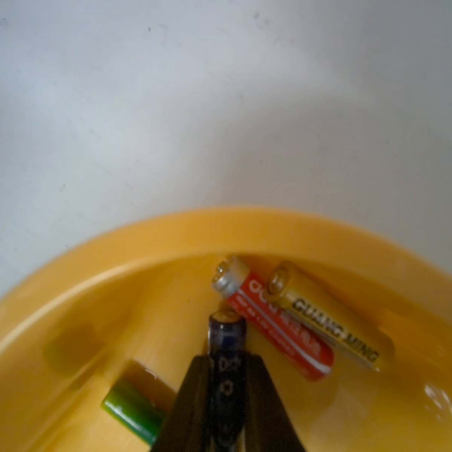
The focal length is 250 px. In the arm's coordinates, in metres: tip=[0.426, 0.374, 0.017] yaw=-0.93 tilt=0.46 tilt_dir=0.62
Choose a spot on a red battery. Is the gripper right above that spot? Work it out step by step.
Red battery: pixel (276, 329)
Going straight down, the gripper lands at: (223, 369)
Offset right in the image ≈ 0.017 m
Offset up in the image ≈ 0.019 m
Image right, in the arm's axes = (cos(yaw), sin(yaw)) = (cos(-0.93), sin(-0.93)) = (0.598, -0.802)
Image up, in the arm's axes = (-sin(yaw), cos(yaw)) = (0.802, 0.598)
Move = offset right · image right + offset up · image up = 0.017 · (0.598, -0.802) + 0.019 · (0.802, 0.598) = (0.025, -0.002) m
Goal = tip + move = (0.426, 0.374) + (0.025, -0.002) = (0.451, 0.372) m
Length of the move = √(0.025² + (-0.002)²) = 0.025 m
Lined up (within 0.02 m)? 0.025 ≥ 0.02, so no
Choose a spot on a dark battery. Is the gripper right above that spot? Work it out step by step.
Dark battery: pixel (227, 329)
Going straight down, the gripper lands at: (223, 369)
Offset right in the image ≈ 0.001 m
Offset up in the image ≈ 0.019 m
Image right, in the arm's axes = (cos(yaw), sin(yaw)) = (cos(-0.93), sin(-0.93)) = (0.598, -0.802)
Image up, in the arm's axes = (-sin(yaw), cos(yaw)) = (0.802, 0.598)
Move = offset right · image right + offset up · image up = 0.001 · (0.598, -0.802) + 0.019 · (0.802, 0.598) = (0.016, 0.011) m
Goal = tip + move = (0.426, 0.374) + (0.016, 0.011) = (0.442, 0.385) m
Length of the move = √(0.016² + 0.011²) = 0.019 m
Lined up (within 0.02 m)? 0.019 < 0.02, so yes
